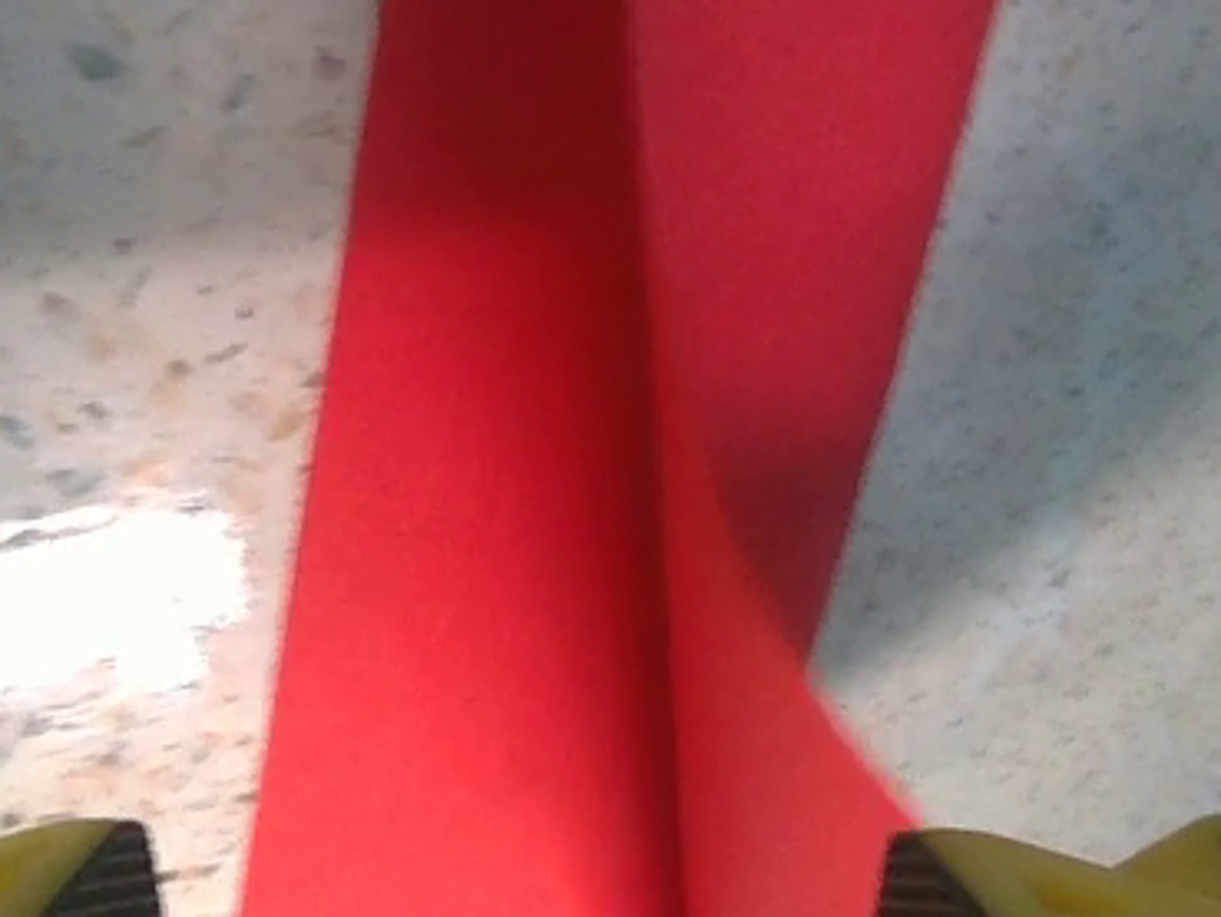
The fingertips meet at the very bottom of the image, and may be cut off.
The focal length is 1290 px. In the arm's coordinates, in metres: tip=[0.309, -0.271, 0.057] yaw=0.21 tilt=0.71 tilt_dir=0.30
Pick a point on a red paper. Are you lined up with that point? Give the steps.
Red paper: at (570, 825)
Spot straight below the gripper: (211, 617)
Offset right in the picture ≈ 0.048 m
Offset up in the picture ≈ -0.052 m
Picture right, in the arm's axes = (cos(yaw), sin(yaw)) = (cos(0.21), sin(0.21)) = (0.978, 0.208)
Picture up, in the arm's axes = (-sin(yaw), cos(yaw)) = (-0.208, 0.978)
Move = offset right × picture right + offset up × picture up = 0.048 × (0.978, 0.208) + (-0.052) × (-0.208, 0.978) = (0.058, -0.041) m
Target = tip + move = (0.309, -0.271) + (0.058, -0.041) = (0.367, -0.312) m
Distance to move = √(0.058² + (-0.041)²) = 0.071 m
Lined up (within 0.02 m)? 0.071 ≥ 0.02, so no
